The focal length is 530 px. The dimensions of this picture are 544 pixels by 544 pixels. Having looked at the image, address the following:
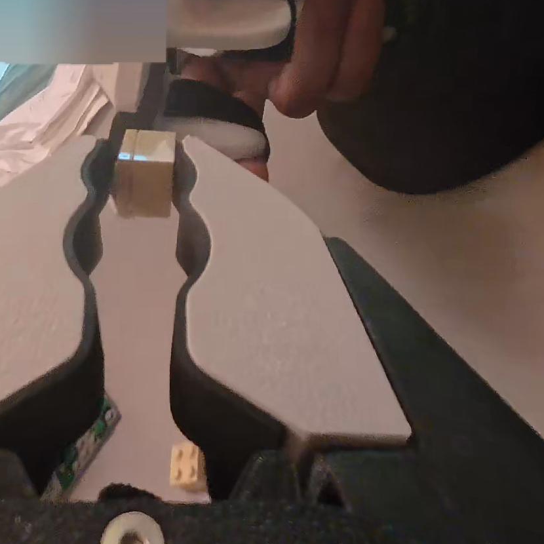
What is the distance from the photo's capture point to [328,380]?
0.251 ft

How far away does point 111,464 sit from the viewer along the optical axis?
0.950 ft

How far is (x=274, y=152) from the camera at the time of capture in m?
0.33

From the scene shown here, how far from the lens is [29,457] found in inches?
2.74

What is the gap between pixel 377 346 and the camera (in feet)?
0.27

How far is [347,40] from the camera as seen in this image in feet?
0.69

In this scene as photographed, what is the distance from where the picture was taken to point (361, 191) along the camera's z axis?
274mm

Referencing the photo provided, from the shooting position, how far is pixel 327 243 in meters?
0.10

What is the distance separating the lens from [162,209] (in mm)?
125
